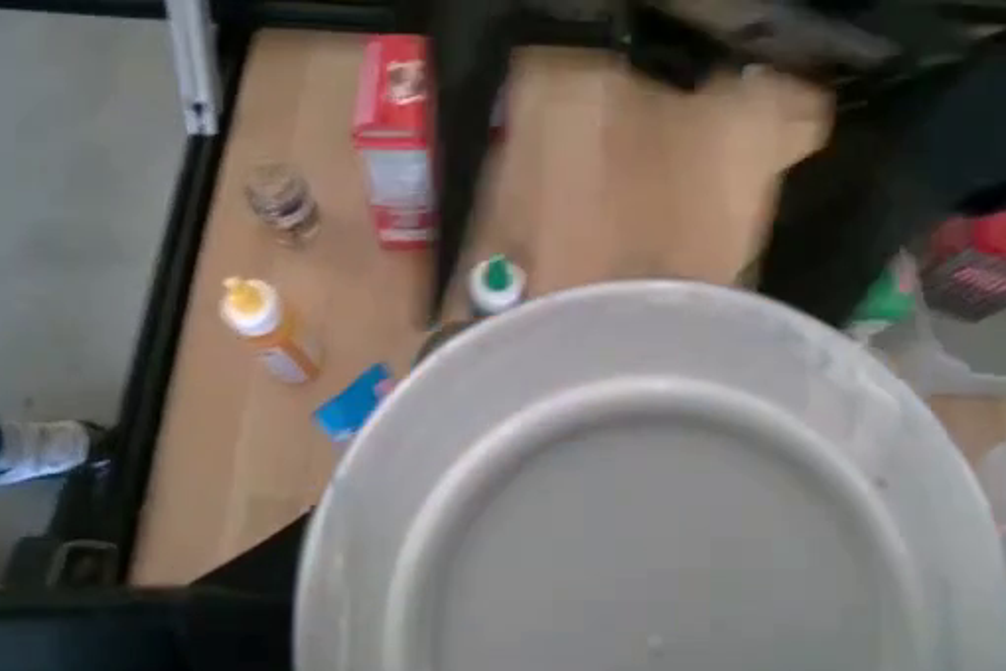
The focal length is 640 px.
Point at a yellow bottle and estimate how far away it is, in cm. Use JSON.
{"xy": [259, 318], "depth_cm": 33.2}
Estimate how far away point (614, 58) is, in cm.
52.1
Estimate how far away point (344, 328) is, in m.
0.434
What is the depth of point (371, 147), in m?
0.345
